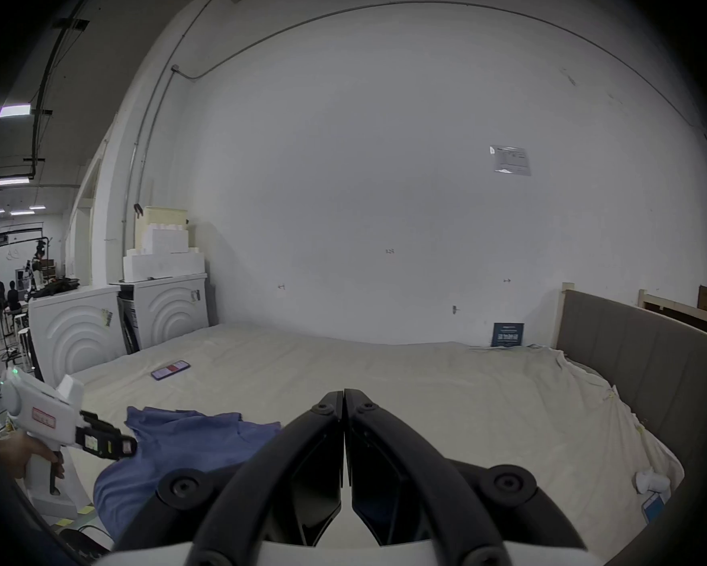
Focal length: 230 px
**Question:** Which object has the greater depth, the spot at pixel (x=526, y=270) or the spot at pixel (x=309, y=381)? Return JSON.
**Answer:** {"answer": "spot at pixel (x=526, y=270)"}

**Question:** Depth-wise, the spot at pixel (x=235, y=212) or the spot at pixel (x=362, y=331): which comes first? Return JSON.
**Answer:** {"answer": "spot at pixel (x=362, y=331)"}

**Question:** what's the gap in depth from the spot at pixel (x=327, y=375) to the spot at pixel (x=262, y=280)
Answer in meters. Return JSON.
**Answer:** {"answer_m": 0.612}

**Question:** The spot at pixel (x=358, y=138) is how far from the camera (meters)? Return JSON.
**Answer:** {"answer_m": 1.125}

